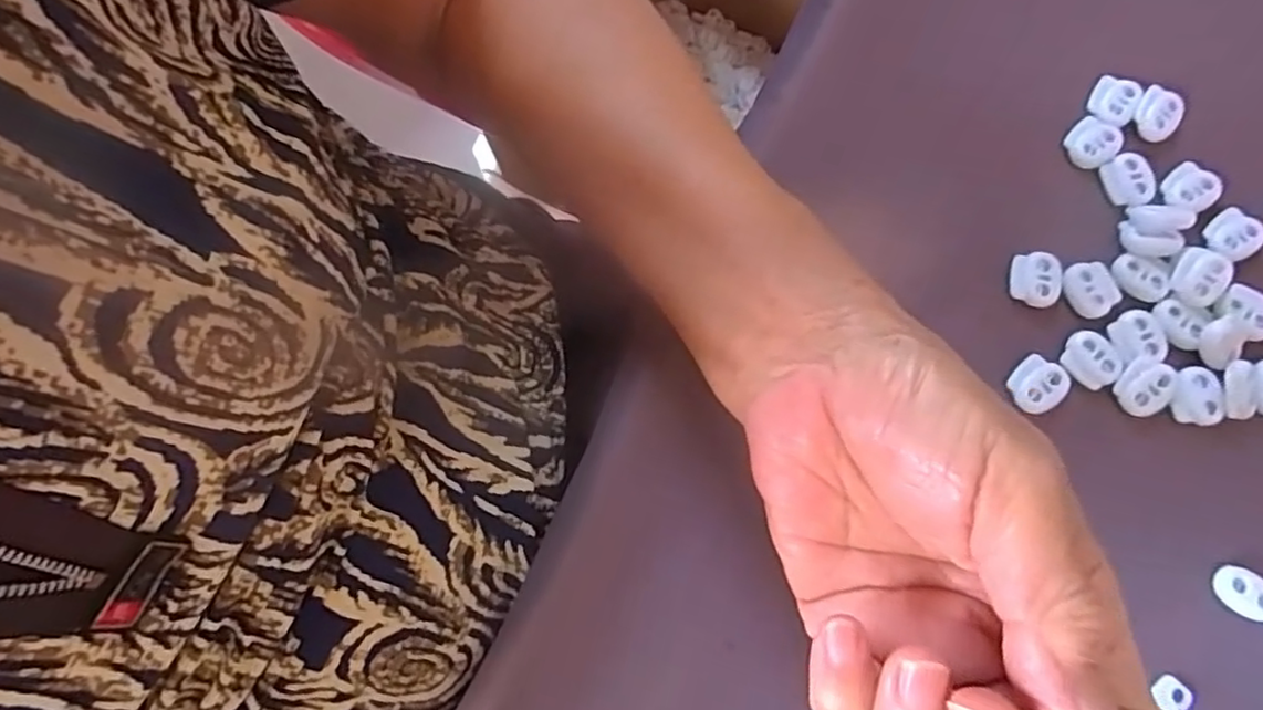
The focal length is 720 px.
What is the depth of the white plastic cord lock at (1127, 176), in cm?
29.5
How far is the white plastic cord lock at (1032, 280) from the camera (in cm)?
28.4
